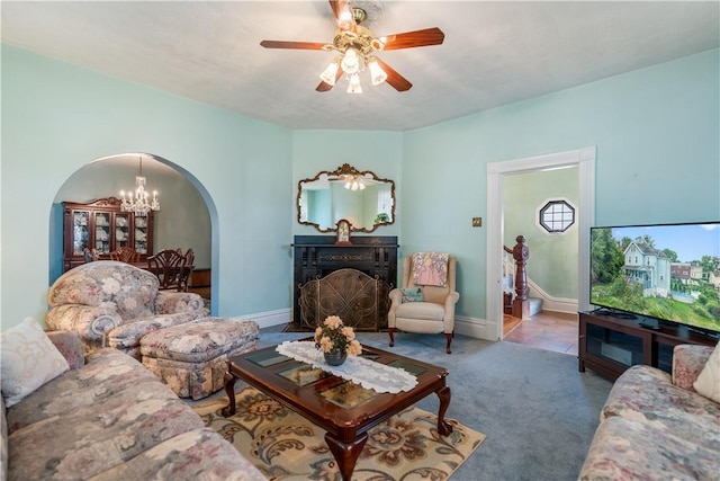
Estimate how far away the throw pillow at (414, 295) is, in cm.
415.2
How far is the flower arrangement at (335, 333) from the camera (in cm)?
207.8
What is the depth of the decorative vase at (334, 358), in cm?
209.0
